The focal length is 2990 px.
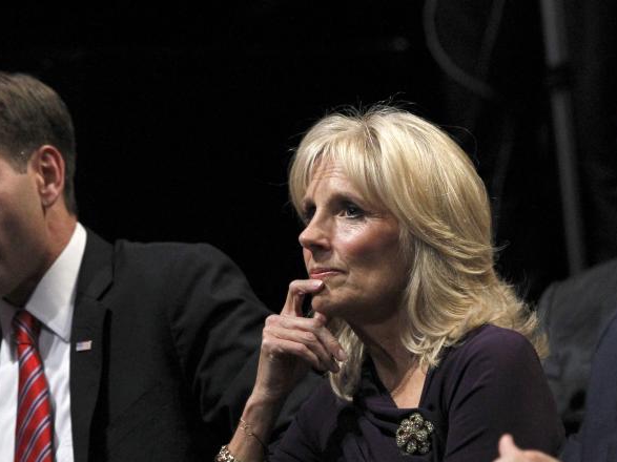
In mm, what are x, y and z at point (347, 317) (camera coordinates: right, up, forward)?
(74, -165, 5681)

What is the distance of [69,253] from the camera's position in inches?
272

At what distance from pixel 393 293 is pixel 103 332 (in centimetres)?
115

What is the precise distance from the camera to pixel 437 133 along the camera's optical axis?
582 cm

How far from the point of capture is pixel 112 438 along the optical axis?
644 centimetres

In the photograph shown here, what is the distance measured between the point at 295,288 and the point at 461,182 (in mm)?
380

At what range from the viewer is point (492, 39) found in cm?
831

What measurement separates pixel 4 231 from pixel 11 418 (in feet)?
1.41

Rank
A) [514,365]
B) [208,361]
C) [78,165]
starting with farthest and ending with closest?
1. [78,165]
2. [208,361]
3. [514,365]

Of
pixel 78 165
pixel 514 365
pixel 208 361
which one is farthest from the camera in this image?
pixel 78 165

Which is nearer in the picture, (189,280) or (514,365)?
(514,365)

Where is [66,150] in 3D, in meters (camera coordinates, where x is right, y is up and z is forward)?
(-0.58, 0.19, 7.19)

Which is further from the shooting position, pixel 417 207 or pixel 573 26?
pixel 573 26

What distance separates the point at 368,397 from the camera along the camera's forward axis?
5704 millimetres

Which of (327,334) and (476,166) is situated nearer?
(327,334)

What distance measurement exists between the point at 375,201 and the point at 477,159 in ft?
8.71

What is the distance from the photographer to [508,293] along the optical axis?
5811mm

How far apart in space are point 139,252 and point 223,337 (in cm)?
49

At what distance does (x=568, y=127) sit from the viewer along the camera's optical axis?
8268 millimetres

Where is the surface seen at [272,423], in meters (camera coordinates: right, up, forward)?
(-0.07, -0.38, 5.90)

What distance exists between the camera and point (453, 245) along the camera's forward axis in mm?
5652

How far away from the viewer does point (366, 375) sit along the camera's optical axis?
5794mm

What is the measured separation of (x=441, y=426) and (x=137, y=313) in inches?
54.9
